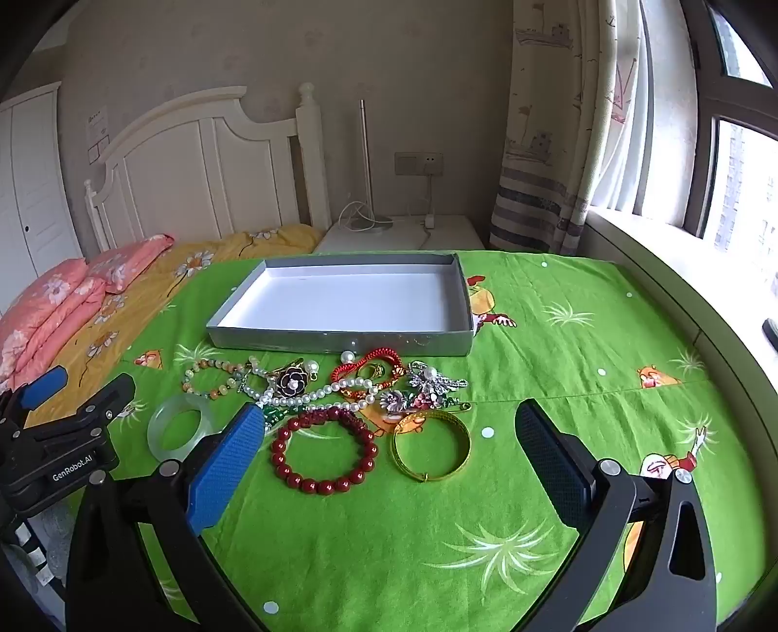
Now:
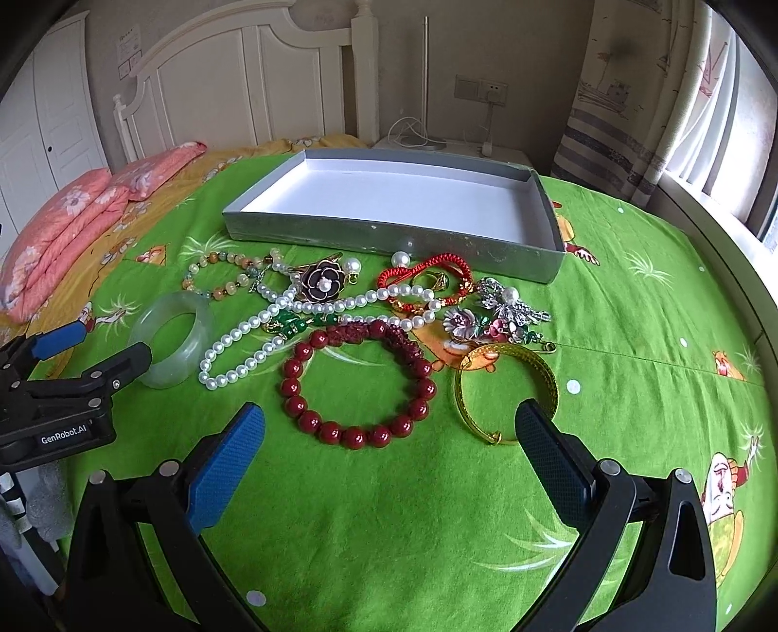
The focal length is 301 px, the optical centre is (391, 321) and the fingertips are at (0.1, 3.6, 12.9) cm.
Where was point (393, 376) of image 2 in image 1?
[348, 444]
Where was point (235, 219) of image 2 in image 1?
[217, 332]
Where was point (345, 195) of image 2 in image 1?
[302, 301]
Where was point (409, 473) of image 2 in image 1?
[366, 507]
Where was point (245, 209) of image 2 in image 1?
[224, 323]
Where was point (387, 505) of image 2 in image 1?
[353, 530]
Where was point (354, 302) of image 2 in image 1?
[315, 394]
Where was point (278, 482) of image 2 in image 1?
[277, 524]
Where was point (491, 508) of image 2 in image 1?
[428, 525]
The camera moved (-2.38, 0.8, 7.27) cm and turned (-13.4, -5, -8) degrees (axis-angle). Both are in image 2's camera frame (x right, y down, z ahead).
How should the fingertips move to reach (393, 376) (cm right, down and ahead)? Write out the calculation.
In image 1: (348, 444)
Lens distortion: too large to triangulate
Estimated depth ≈ 16.5 cm
Right of the camera = (x − centre x) × depth / focal length = (393 − 391) × 16.5 / 301 = 0.1 cm
Down from the camera = (y − centre y) × depth / focal length = (376 − 321) × 16.5 / 301 = 3.0 cm
Offset = (right, down, depth) − fingertips = (0.1, 3.0, 16.5) − (0.1, 3.6, 12.9) = (0.0, -0.6, 3.6) cm
Between the fingers? no
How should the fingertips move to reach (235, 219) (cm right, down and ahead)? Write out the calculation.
In image 1: (217, 332)
Lens distortion: too large to triangulate
Estimated depth ≈ 23.8 cm
Right of the camera ≈ -14.4 cm
Down from the camera ≈ -9.4 cm
Offset = (right, down, depth) − fingertips = (-14.4, -9.4, 23.8) − (0.1, 3.6, 12.9) = (-14.5, -13.0, 10.9) cm
Between the fingers? no
